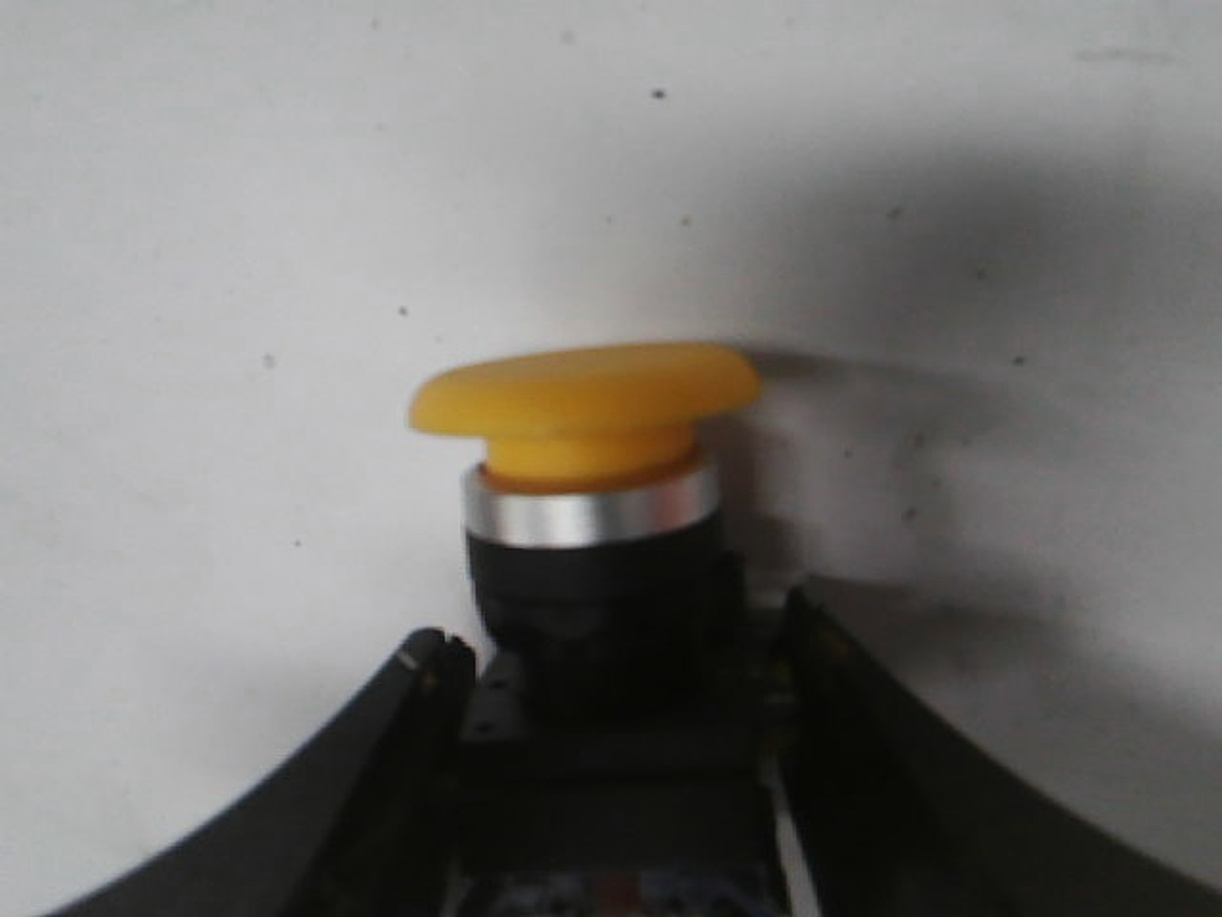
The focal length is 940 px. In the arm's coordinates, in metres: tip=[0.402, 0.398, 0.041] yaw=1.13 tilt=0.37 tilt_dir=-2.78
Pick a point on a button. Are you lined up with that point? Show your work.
Button: at (589, 501)
Going straight down, the gripper lands at: (629, 694)
Gap right in the picture ≈ 0.002 m
Gap up in the picture ≈ 0.028 m
Picture right, in the arm's axes = (cos(yaw), sin(yaw)) = (cos(1.13), sin(1.13)) = (0.427, 0.904)
Picture up, in the arm's axes = (-sin(yaw), cos(yaw)) = (-0.904, 0.427)
Move = gap right × picture right + gap up × picture up = 0.002 × (0.427, 0.904) + 0.028 × (-0.904, 0.427) = (-0.024, 0.014) m
New position = tip + move = (0.402, 0.398) + (-0.024, 0.014) = (0.378, 0.412) m
Distance to move = √((-0.024)² + 0.014²) = 0.028 m
Lined up (within 0.02 m)? 0.028 ≥ 0.02, so no
